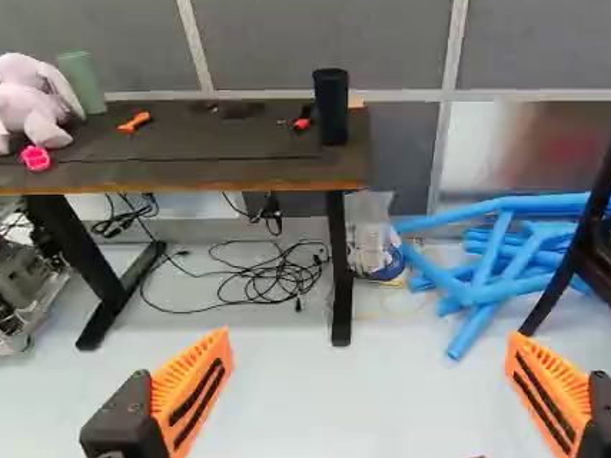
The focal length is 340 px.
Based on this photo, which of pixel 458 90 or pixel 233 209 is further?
pixel 233 209

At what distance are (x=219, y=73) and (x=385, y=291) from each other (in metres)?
0.99

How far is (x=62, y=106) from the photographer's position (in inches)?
44.95

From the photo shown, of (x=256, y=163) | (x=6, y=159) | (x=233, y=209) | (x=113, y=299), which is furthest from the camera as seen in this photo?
(x=233, y=209)

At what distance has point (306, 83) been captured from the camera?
4.292 ft

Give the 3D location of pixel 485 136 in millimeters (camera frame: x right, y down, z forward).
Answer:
(702, -363, 1279)

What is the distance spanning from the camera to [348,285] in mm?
1260

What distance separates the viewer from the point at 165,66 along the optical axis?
1349 mm

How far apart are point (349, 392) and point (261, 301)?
535 millimetres

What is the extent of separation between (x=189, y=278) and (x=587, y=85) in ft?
5.61

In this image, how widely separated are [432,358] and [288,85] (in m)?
1.09

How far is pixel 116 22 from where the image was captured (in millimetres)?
1295

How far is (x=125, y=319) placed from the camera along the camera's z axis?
55.18 inches

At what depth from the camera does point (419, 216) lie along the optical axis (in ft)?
4.99

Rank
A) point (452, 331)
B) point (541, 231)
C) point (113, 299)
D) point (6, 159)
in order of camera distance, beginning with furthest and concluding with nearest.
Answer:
1. point (113, 299)
2. point (541, 231)
3. point (452, 331)
4. point (6, 159)

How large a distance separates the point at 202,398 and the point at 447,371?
1075 millimetres

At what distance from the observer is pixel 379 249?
1.30m

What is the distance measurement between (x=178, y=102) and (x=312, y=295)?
0.83 m

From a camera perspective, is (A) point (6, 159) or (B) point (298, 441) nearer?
(B) point (298, 441)

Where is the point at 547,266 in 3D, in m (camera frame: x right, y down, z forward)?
(0.945, 0.143, 1.190)

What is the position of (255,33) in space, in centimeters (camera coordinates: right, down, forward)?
(-15.3, -64.0, 125.8)

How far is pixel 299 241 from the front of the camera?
5.506ft

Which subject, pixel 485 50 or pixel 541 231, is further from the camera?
pixel 541 231
